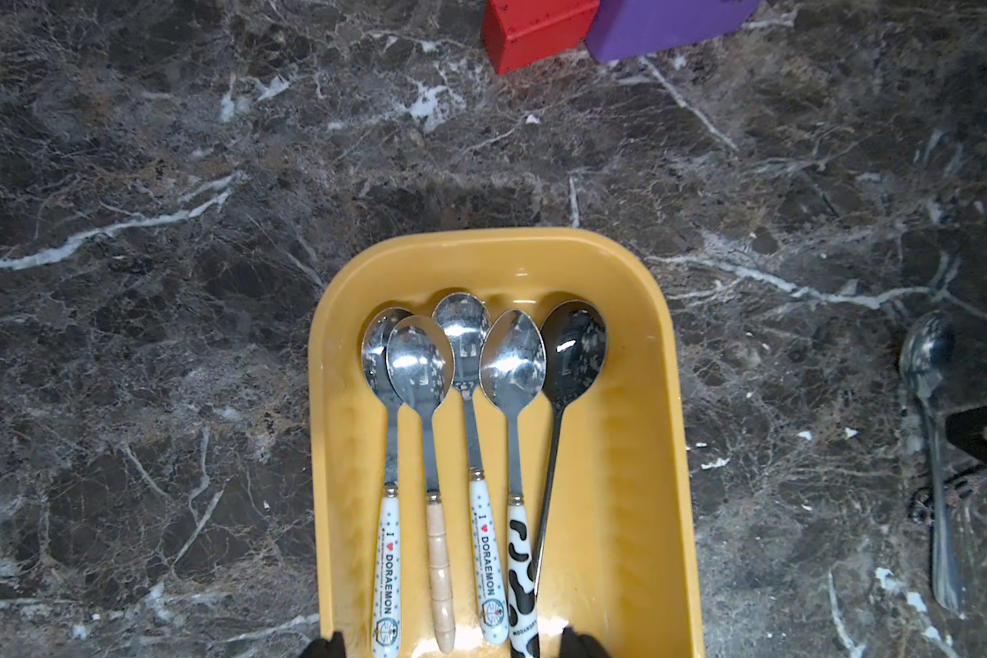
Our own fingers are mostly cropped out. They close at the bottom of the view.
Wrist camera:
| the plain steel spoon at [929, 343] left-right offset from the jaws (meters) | right 0.299 |
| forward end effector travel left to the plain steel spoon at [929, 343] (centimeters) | 20.6 |
